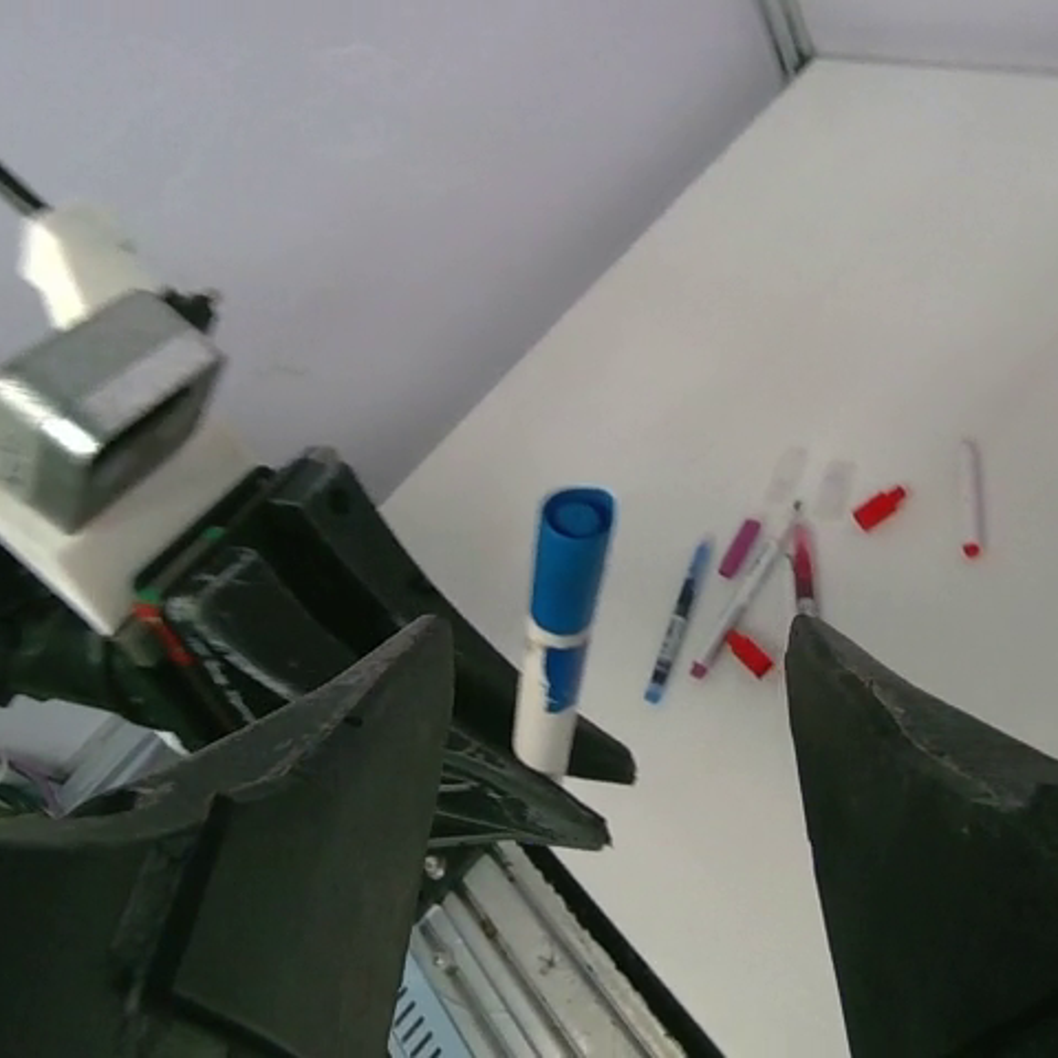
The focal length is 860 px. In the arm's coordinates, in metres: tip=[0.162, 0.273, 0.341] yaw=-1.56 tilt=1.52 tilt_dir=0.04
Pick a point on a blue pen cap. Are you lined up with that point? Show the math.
Blue pen cap: at (574, 519)
Going straight down, the gripper lands at: (941, 939)
Error right in the picture ≈ -0.010 m
Error up in the picture ≈ 0.026 m
Picture right, in the arm's axes = (cos(yaw), sin(yaw)) = (cos(-1.56), sin(-1.56)) = (0.011, -1.000)
Picture up, in the arm's axes = (-sin(yaw), cos(yaw)) = (1.000, 0.011)
Move = error right × picture right + error up × picture up = -0.010 × (0.011, -1.000) + 0.026 × (1.000, 0.011) = (0.026, 0.010) m
Target = tip + move = (0.162, 0.273) + (0.026, 0.010) = (0.188, 0.283) m
Length of the move = √(0.026² + 0.010²) = 0.028 m
Lined up (within 0.02 m)? 0.028 ≥ 0.02, so no
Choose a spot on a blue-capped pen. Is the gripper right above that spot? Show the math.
Blue-capped pen: at (677, 627)
Going straight down, the gripper lands at: (941, 939)
Error right in the picture ≈ -0.125 m
Error up in the picture ≈ 0.195 m
Picture right, in the arm's axes = (cos(yaw), sin(yaw)) = (cos(-1.56), sin(-1.56)) = (0.011, -1.000)
Picture up, in the arm's axes = (-sin(yaw), cos(yaw)) = (1.000, 0.011)
Move = error right × picture right + error up × picture up = -0.125 × (0.011, -1.000) + 0.195 × (1.000, 0.011) = (0.194, 0.127) m
Target = tip + move = (0.162, 0.273) + (0.194, 0.127) = (0.356, 0.400) m
Length of the move = √(0.194² + 0.127²) = 0.232 m
Lined up (within 0.02 m)? 0.232 ≥ 0.02, so no
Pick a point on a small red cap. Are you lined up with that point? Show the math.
Small red cap: at (750, 655)
Going straight down, the gripper lands at: (941, 939)
Error right in the picture ≈ -0.077 m
Error up in the picture ≈ 0.162 m
Picture right, in the arm's axes = (cos(yaw), sin(yaw)) = (cos(-1.56), sin(-1.56)) = (0.011, -1.000)
Picture up, in the arm's axes = (-sin(yaw), cos(yaw)) = (1.000, 0.011)
Move = error right × picture right + error up × picture up = -0.077 × (0.011, -1.000) + 0.162 × (1.000, 0.011) = (0.161, 0.079) m
Target = tip + move = (0.162, 0.273) + (0.161, 0.079) = (0.323, 0.352) m
Length of the move = √(0.161² + 0.079²) = 0.179 m
Lined up (within 0.02 m)? 0.179 ≥ 0.02, so no
